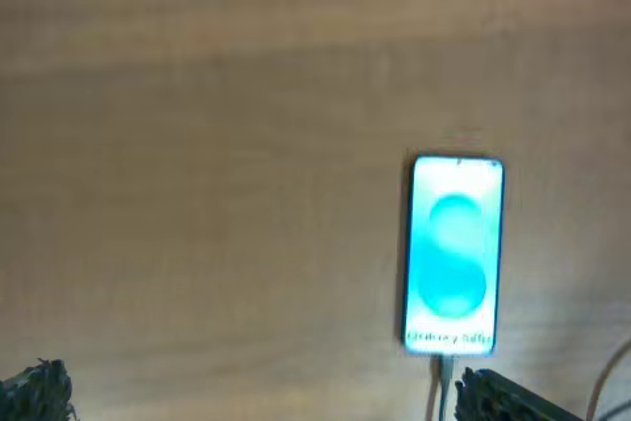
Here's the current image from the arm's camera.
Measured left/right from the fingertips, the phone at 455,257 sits 15 cm right.
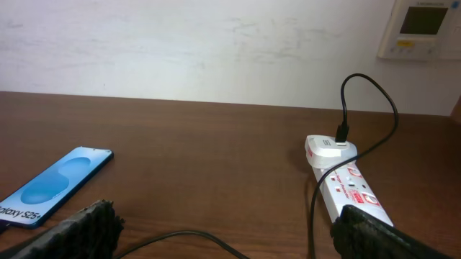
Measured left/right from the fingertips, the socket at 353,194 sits 16 cm right.
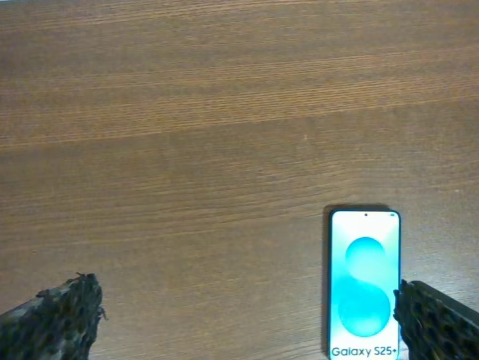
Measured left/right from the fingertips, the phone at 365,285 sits 12 cm right.
